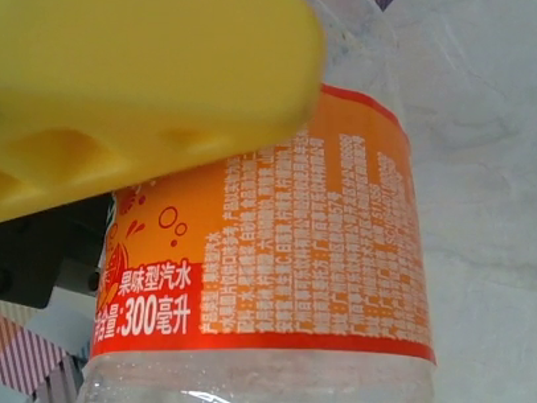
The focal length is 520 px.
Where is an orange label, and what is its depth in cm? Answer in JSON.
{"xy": [282, 246], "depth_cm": 6.8}
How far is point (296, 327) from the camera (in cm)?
6.6
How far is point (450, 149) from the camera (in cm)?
44.9
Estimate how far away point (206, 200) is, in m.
0.071
